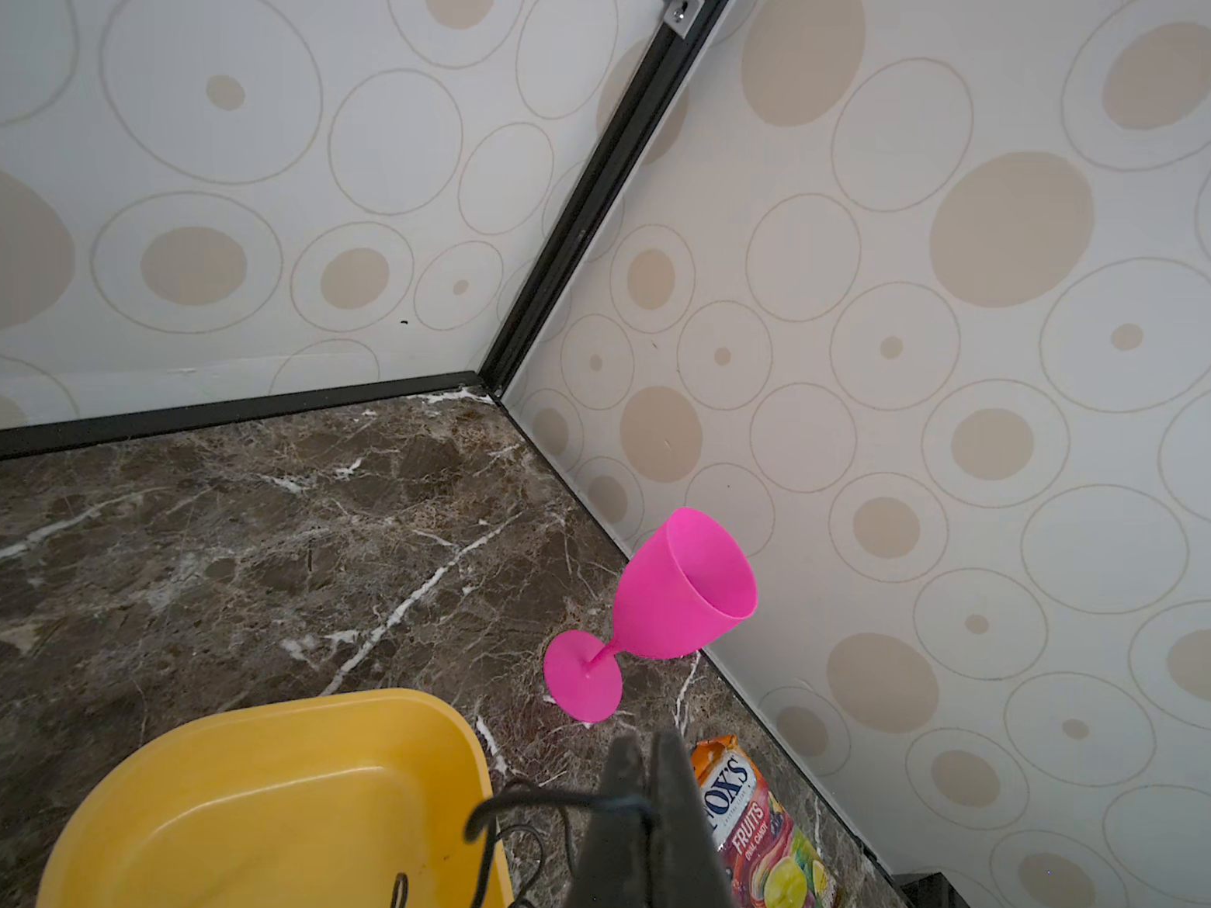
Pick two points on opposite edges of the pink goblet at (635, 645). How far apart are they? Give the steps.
Physical size ≈ 18.4 cm
Edges: (570, 715), (734, 540)
Apparent size = √((734 − 570)² + (715 − 540)²) = 240 px
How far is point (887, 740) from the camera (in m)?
0.541
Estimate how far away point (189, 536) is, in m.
0.329
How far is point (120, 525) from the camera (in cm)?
31.2
